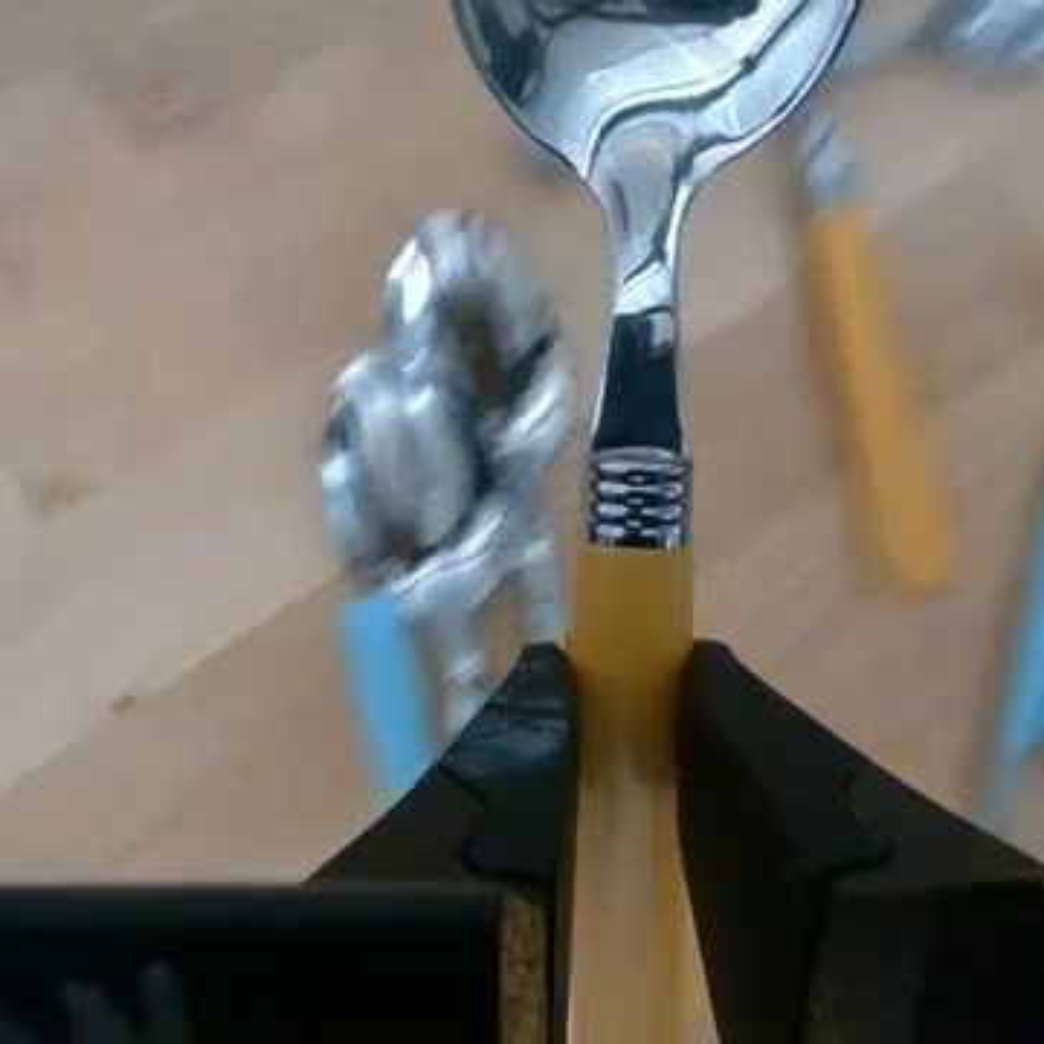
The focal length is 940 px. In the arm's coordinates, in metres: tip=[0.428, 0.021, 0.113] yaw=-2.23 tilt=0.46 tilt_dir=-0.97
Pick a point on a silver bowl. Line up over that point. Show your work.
Silver bowl: at (653, 73)
Where the gripper would land: (488, 655)
Gap right in the image ~ 0.000 m
Gap up in the image ~ 0.062 m
Image right, in the arm's axes = (cos(yaw), sin(yaw)) = (cos(-2.23), sin(-2.23)) = (-0.612, -0.790)
Image up, in the arm's axes = (-sin(yaw), cos(yaw)) = (0.790, -0.612)
Move = gap right * image right + gap up * image up = 0.000 * (-0.612, -0.790) + 0.062 * (0.790, -0.612) = (0.049, -0.038) m
Target = tip + move = (0.428, 0.021) + (0.049, -0.038) = (0.477, -0.017) m
Distance to move = sqrt(0.049**2 + (-0.038)**2) = 0.062 m
Lined up before moving (within 0.02 m)? 0.062 >= 0.02, so no
